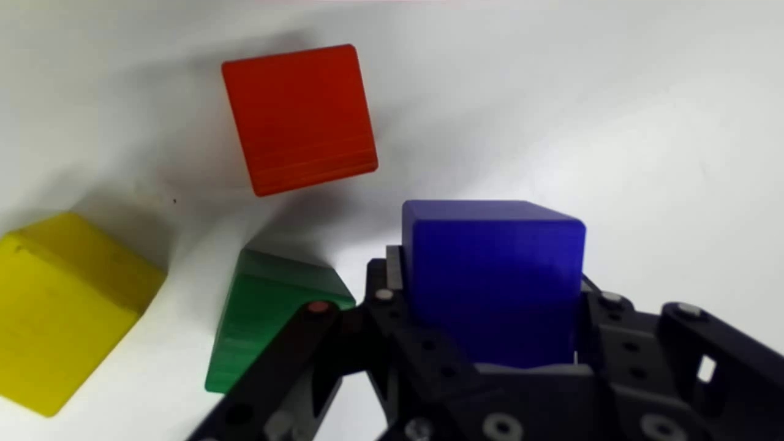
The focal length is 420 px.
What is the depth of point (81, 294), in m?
0.145
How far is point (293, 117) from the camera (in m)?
0.156
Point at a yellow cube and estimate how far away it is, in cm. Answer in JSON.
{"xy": [80, 285], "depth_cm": 14.4}
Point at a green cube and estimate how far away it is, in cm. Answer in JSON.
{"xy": [276, 283], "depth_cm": 16.5}
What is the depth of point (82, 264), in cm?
15.1
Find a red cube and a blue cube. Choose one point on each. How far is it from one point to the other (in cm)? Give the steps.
Red cube: pixel (295, 90), depth ≈ 15.5 cm
Blue cube: pixel (491, 250), depth ≈ 12.1 cm
Difference across the image ≈ 8.5 cm
Depth difference = 15.5 - 12.1 = 3.4 cm
Total distance = √(difference across the image² + depth difference²) = √(8.5² + 3.4²) = 9.2 cm
